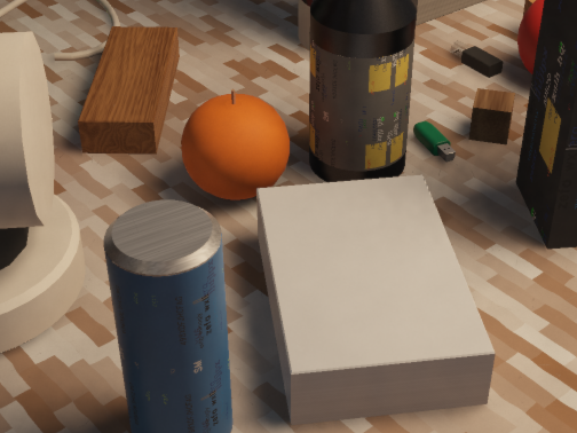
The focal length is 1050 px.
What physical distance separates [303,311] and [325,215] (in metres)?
0.086

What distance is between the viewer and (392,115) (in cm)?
69.4

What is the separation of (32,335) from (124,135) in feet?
0.644

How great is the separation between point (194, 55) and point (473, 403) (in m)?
0.430

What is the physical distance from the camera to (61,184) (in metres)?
0.729

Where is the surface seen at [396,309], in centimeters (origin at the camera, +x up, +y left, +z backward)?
(-5.1, -5.9, -56.6)

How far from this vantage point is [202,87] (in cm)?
83.3

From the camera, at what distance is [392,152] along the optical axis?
713mm

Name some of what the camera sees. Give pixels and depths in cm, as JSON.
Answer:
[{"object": "block", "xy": [491, 116], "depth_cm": 75.4}, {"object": "box", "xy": [369, 301], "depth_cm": 57.1}]

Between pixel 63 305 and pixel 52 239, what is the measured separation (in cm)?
4.0

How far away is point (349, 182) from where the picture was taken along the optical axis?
660 mm

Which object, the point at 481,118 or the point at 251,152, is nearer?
the point at 251,152

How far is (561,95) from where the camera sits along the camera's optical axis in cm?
62.3

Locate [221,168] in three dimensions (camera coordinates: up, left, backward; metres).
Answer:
(0.030, 0.043, -0.673)

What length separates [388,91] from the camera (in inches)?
26.77

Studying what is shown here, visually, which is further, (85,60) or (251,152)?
(85,60)

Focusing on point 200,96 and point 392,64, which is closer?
point 392,64

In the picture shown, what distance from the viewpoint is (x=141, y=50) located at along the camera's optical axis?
0.823 metres
